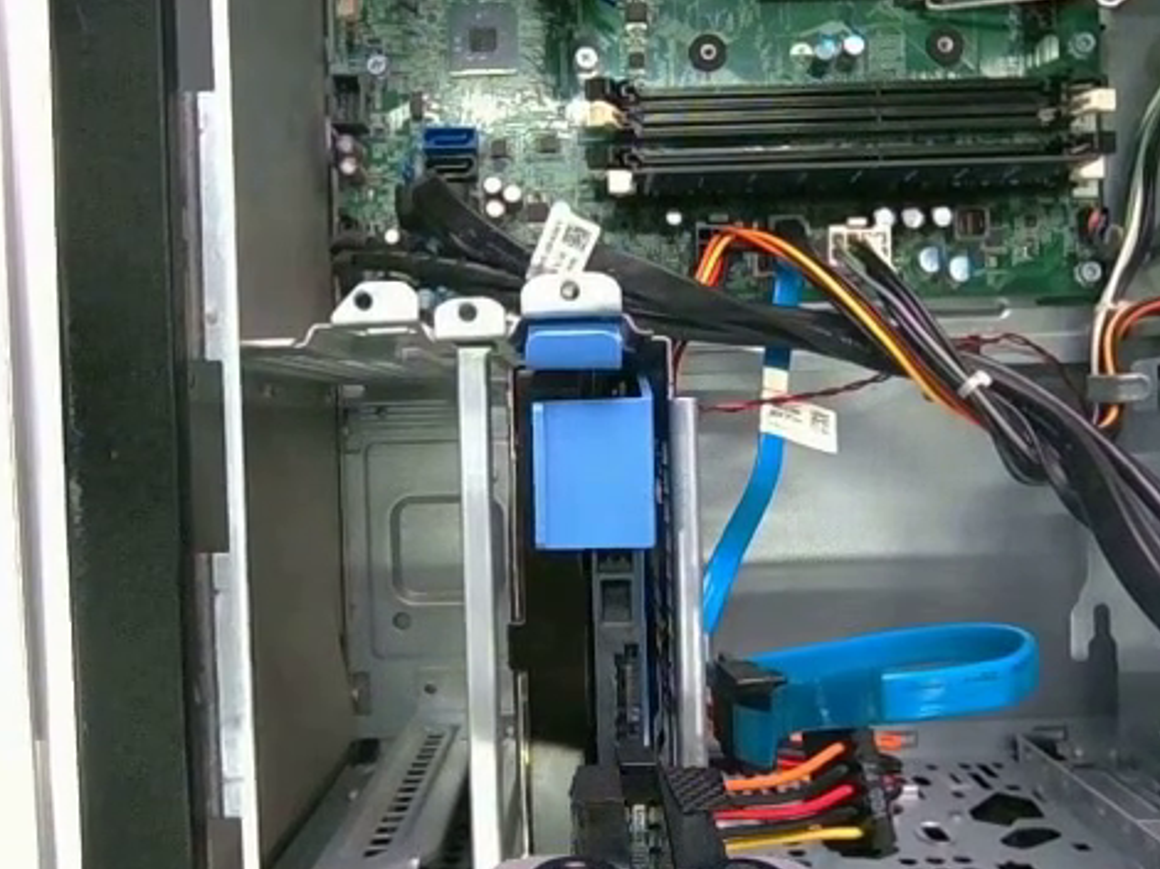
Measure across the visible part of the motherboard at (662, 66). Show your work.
True size ≈ 24.4 cm
Edge pixels: (331, 66), (1099, 66)
Size in pixels = 1099 − 331 = 768 px
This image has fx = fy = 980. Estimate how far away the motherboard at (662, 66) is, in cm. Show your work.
Depth = focal length × true size / size in pixels = 980 × 24.4 / 768 = 31.1 cm
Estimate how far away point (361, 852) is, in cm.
22.0
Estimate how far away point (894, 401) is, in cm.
33.0
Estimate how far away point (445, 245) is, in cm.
26.5
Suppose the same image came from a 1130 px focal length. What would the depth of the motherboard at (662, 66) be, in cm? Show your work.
Depth = focal length × true size / size in pixels = 1130 × 24.4 / 768 = 35.9 cm
